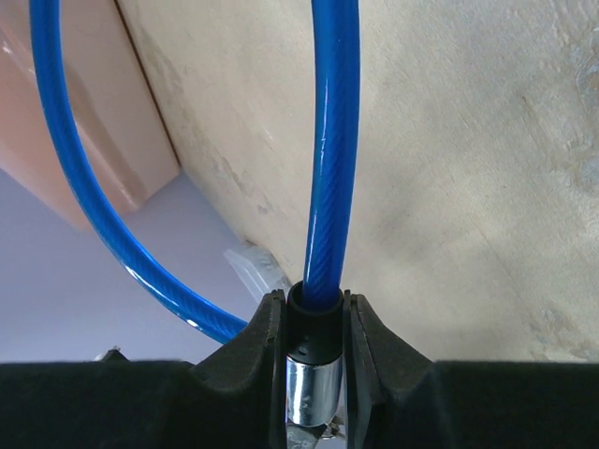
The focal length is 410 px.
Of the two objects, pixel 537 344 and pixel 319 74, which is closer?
pixel 319 74

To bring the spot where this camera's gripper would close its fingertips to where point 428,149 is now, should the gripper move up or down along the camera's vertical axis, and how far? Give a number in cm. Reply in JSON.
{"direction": "up", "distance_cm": 6.3}

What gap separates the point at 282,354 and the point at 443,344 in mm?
258

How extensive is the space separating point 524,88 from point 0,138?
544mm

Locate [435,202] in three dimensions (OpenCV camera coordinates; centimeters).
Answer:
(7.1, -1.1, 20.7)

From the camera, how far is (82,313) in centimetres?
74.2

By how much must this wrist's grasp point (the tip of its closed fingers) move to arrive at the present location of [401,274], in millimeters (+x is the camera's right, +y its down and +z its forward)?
(68, 9, 146)

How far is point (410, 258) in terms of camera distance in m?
0.267

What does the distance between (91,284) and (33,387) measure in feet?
2.666

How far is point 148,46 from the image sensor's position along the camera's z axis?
0.469 meters

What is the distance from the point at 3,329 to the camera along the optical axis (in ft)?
2.360

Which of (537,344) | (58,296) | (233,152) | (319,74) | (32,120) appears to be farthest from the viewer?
(58,296)

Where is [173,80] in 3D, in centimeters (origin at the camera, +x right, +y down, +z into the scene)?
(-14.3, -16.4, 47.5)

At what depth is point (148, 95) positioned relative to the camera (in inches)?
23.20

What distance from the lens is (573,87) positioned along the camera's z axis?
0.382 feet

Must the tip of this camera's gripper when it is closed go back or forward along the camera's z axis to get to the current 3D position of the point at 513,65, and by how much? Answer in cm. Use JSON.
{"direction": "back", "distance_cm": 2.0}

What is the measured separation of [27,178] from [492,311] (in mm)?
590

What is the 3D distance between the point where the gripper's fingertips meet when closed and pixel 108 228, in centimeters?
9.6

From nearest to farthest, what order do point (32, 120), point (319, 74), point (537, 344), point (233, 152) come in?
point (319, 74) < point (537, 344) < point (233, 152) < point (32, 120)

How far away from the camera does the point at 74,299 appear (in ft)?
2.451

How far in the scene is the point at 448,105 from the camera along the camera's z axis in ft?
0.527

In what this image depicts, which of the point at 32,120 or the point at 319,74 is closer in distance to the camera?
the point at 319,74

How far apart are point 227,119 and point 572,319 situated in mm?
330

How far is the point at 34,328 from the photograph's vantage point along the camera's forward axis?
2.380 ft

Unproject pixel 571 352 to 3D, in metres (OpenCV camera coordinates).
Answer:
(0.134, 0.063, 0.189)

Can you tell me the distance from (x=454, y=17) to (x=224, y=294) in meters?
0.707

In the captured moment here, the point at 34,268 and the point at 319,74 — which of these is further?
the point at 34,268
